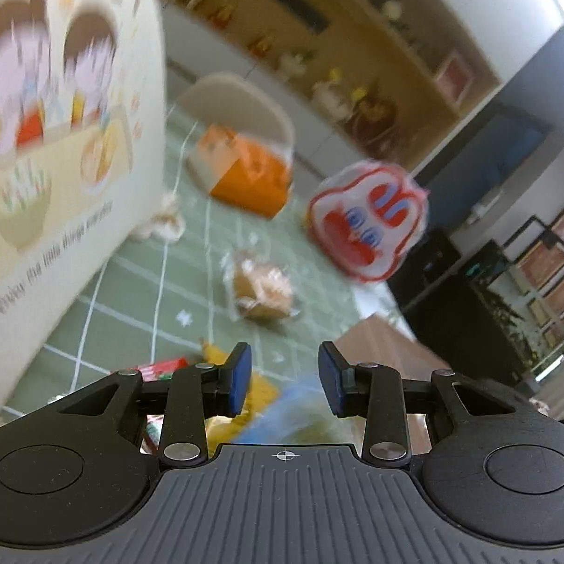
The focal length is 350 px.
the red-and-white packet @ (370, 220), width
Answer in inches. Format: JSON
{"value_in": 8.4}
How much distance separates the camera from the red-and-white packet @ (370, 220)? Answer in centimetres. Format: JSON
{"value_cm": 61.8}
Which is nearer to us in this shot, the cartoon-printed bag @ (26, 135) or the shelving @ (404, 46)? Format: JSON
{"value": "cartoon-printed bag"}
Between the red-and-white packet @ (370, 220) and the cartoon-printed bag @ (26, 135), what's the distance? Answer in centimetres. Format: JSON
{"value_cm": 57.5}
